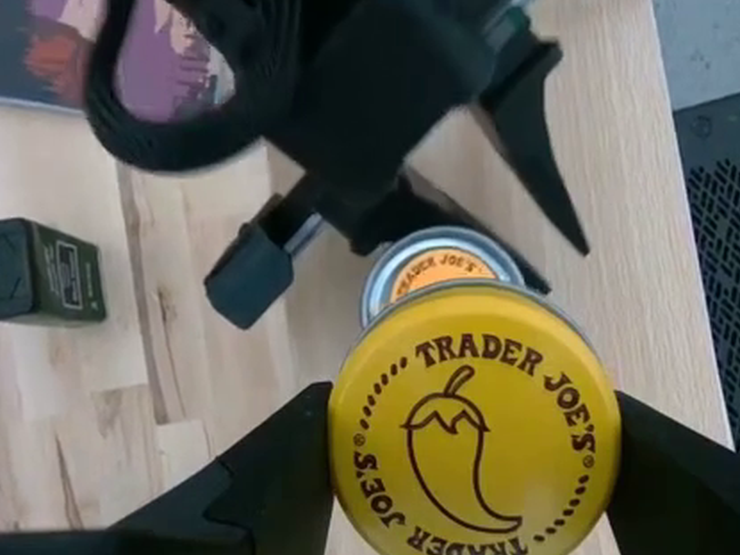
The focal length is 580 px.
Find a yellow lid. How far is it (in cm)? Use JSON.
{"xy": [475, 434], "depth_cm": 8.8}
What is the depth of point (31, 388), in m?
0.41
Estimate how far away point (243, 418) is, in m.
0.41
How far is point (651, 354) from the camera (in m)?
0.27
